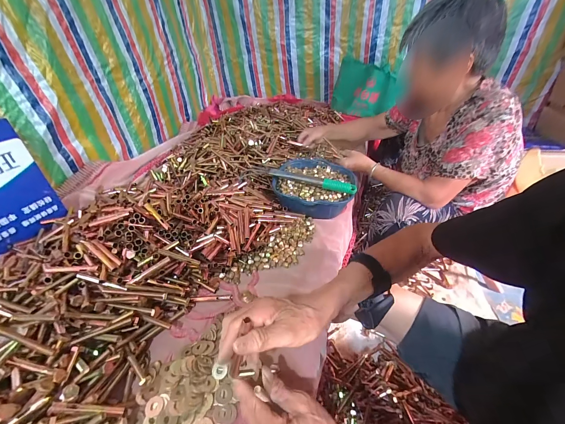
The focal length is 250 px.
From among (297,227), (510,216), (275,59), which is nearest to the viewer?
(510,216)

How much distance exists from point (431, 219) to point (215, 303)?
0.68 metres

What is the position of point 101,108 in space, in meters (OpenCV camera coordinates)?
(-0.682, -0.388, 0.929)

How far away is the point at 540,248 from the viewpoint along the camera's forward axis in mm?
317

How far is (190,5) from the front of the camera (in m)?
1.22

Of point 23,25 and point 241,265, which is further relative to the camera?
point 23,25

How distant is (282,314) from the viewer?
30.1 centimetres

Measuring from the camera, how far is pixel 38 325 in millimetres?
386

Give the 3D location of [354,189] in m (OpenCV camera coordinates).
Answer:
(0.184, -0.058, 0.631)

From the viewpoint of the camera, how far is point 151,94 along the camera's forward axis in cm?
110.1

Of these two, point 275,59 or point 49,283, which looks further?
point 275,59

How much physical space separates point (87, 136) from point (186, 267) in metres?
0.75

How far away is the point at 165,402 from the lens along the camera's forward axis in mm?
353

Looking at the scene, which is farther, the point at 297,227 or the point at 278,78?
the point at 278,78

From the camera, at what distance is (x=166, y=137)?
1241mm

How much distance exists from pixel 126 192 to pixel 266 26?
1.08m

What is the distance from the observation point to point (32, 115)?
2.457 ft

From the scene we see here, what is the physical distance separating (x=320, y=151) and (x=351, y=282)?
76.1 cm

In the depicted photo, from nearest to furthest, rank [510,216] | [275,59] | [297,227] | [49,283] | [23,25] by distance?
[510,216] → [49,283] → [297,227] → [23,25] → [275,59]

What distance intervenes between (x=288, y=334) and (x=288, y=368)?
147 mm

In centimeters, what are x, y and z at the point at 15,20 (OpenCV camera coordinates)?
(-73.5, -52.7, 68.0)

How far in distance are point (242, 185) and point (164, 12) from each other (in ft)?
3.20

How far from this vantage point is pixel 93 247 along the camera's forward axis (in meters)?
0.47
